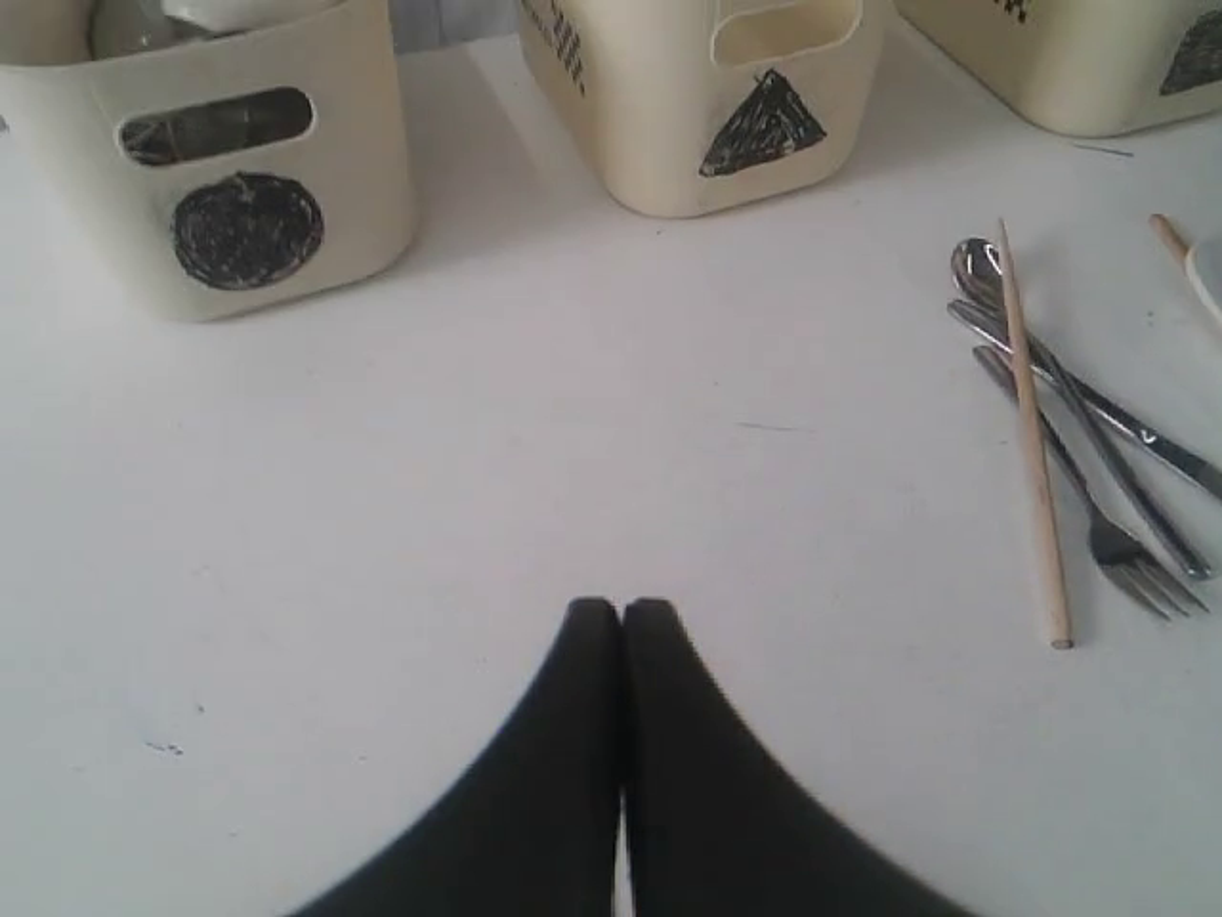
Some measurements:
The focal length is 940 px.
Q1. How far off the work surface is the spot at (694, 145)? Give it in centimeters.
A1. 5.7 centimeters

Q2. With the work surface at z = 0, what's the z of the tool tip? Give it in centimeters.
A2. 21.1 centimeters

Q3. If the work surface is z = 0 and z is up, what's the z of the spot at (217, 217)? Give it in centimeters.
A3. 6.7 centimeters

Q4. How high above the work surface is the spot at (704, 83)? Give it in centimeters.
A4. 9.3 centimeters

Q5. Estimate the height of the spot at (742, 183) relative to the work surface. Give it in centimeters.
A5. 2.5 centimeters

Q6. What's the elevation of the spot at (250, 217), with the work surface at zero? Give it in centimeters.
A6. 6.3 centimeters

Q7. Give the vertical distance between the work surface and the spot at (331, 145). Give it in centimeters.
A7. 9.0 centimeters

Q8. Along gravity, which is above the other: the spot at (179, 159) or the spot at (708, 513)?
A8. The spot at (179, 159)

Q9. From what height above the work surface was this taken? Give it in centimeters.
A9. 32.2 centimeters

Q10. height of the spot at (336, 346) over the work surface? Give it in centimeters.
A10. 0.0 centimeters

